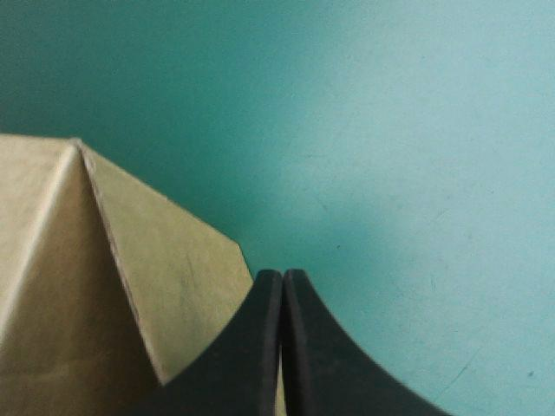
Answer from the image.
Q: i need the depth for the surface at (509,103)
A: Approximately 26.4 centimeters
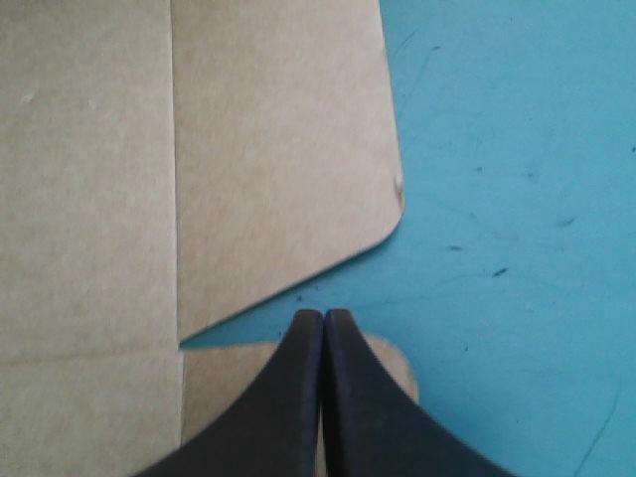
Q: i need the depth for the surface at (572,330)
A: Approximately 18.3 centimeters
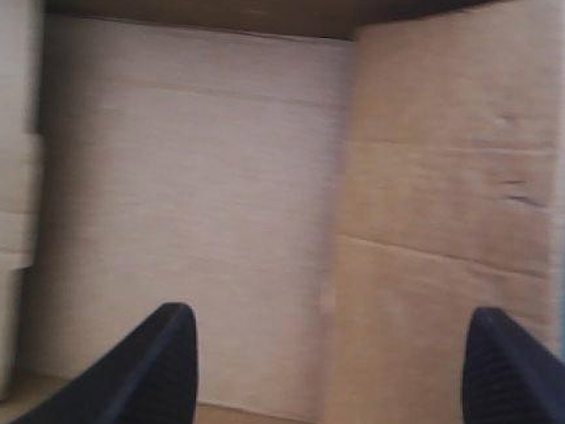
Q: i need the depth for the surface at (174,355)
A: Approximately 10.7 centimeters
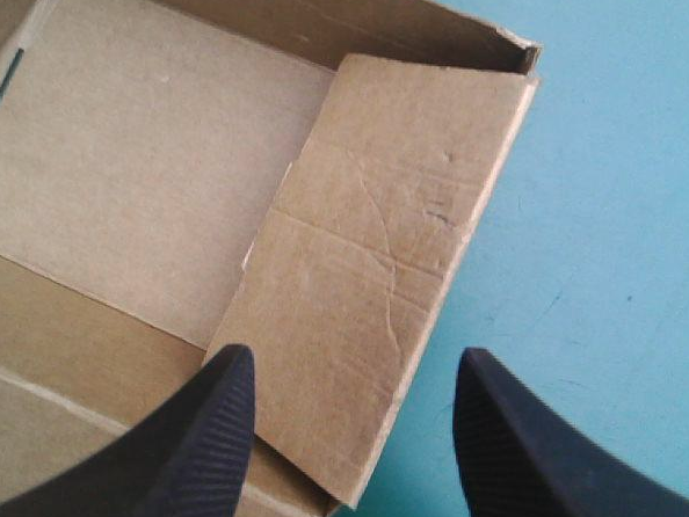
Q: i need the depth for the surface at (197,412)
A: Approximately 9.1 centimeters
